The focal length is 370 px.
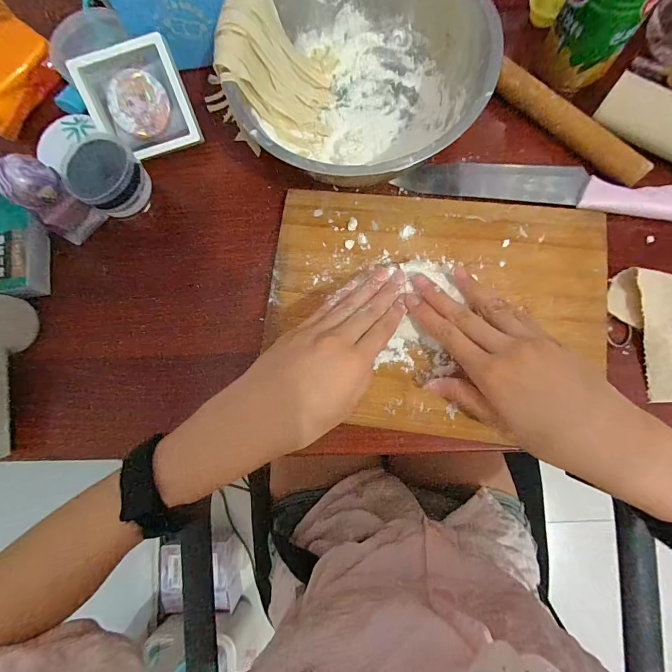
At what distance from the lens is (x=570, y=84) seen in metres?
0.34

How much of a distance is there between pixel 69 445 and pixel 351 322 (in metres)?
0.31

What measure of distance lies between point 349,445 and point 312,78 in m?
0.35

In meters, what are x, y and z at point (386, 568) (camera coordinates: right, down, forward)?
(0.049, 0.226, 0.359)

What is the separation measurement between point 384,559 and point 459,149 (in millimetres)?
406

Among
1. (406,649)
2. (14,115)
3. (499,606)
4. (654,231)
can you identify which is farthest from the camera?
(14,115)

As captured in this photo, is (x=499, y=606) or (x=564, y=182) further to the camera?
(x=564, y=182)

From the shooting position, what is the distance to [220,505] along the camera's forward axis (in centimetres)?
97.4

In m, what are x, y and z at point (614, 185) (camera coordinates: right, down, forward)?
(0.245, -0.132, 0.324)

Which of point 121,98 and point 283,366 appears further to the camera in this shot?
point 121,98

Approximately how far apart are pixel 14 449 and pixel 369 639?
1.104ft

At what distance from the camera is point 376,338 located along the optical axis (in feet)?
0.89

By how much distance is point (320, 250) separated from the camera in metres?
0.33

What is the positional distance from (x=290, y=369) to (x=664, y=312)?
307 millimetres

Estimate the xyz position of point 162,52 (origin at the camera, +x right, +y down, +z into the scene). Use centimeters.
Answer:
(-15.5, -25.4, 33.0)

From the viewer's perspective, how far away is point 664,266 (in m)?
0.32

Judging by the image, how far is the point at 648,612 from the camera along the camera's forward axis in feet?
1.26

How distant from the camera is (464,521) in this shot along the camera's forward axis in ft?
1.44

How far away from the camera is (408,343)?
0.31 metres

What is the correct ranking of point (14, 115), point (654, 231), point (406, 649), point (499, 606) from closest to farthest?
point (406, 649), point (499, 606), point (654, 231), point (14, 115)

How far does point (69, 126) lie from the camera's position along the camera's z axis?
0.36 metres

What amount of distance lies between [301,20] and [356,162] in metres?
0.14

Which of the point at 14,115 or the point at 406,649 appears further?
the point at 14,115
